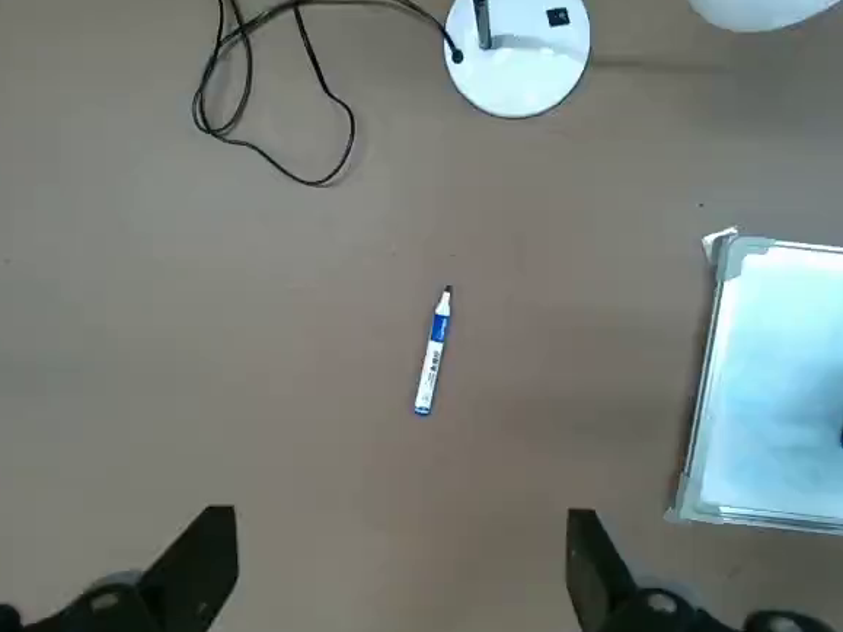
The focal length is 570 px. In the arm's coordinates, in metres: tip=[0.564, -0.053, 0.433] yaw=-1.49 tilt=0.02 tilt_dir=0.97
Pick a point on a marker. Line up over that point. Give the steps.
Marker: at (440, 318)
Spot straight below the gripper: (440, 337)
Error right in the picture: about 0.000 m
Error up in the picture: about 0.019 m
Picture right, in the arm's axes = (cos(yaw), sin(yaw)) = (cos(-1.49), sin(-1.49)) = (0.081, -0.997)
Picture up, in the arm's axes = (-sin(yaw), cos(yaw)) = (0.997, 0.081)
Move = error right * picture right + error up * picture up = 0.000 * (0.081, -0.997) + 0.019 * (0.997, 0.081) = (0.019, 0.002) m
Goal = tip + move = (0.564, -0.053) + (0.019, 0.002) = (0.583, -0.051) m
Distance to move = sqrt(0.019^2 + 0.002^2) = 0.019 m
Lined up before moving (within 0.02 m)? 0.019 < 0.02, so yes
